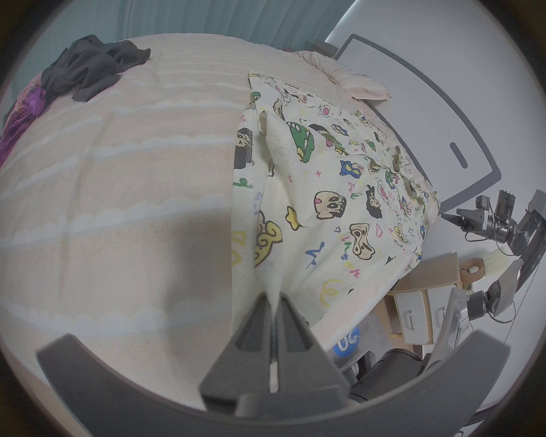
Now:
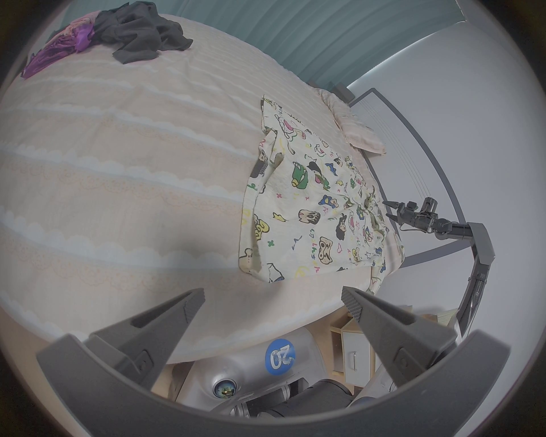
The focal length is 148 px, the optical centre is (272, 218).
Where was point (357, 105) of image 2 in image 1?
[343, 56]
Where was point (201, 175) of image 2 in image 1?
[217, 185]
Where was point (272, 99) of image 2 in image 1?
[260, 73]
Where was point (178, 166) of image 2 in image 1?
[186, 183]
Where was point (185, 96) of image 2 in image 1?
[164, 102]
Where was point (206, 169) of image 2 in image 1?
[220, 176]
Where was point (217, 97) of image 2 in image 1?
[199, 90]
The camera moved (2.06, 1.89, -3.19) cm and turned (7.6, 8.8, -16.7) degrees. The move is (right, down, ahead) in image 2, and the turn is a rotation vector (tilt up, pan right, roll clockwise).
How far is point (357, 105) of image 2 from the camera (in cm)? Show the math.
Same point in image 1: (343, 56)
Lens distortion: too large to triangulate
Estimated depth ≈ 106.9 cm
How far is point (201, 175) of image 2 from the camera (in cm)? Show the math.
Same point in image 1: (217, 185)
Lens distortion: too large to triangulate
Estimated depth ≈ 15.2 cm
